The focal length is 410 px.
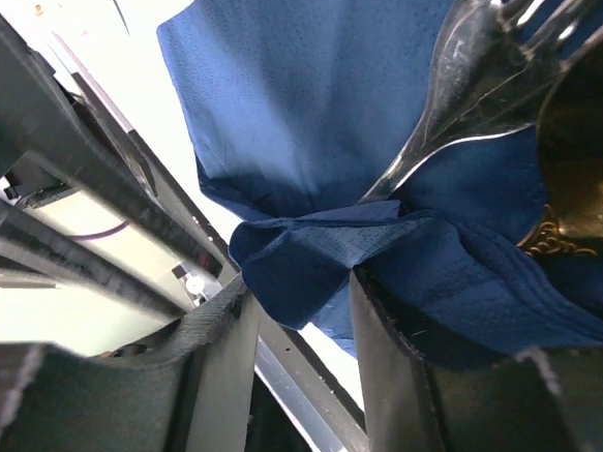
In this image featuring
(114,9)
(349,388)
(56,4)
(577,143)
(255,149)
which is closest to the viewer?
(577,143)

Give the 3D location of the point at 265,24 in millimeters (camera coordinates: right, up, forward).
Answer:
(-10, 54, 107)

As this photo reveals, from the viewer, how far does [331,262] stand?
12.2 centimetres

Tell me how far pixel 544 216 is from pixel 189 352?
67mm

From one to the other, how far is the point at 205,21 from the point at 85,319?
1794 mm

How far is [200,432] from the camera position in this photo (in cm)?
7.1

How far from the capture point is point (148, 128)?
0.351m

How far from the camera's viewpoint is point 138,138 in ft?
1.411

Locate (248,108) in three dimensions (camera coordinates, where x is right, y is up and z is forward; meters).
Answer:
(-0.018, 0.041, 0.140)

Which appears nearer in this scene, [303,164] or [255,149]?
[303,164]

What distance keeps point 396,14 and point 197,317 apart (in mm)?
77

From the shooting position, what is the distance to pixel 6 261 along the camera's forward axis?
113 millimetres

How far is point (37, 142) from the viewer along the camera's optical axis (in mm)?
84

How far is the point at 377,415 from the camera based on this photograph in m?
0.098

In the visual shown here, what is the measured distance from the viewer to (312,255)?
0.399ft

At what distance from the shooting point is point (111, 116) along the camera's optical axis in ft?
1.648

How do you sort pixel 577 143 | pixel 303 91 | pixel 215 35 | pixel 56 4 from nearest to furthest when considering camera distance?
pixel 577 143
pixel 303 91
pixel 215 35
pixel 56 4

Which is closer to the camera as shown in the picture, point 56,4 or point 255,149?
point 255,149

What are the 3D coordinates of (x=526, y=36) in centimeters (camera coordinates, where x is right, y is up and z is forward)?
(3.2, 2.7, 5.7)

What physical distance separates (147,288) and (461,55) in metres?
0.083

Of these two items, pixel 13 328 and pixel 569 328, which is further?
pixel 13 328

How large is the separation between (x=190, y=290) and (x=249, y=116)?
2.768 ft

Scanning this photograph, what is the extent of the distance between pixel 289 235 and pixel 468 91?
0.063 m
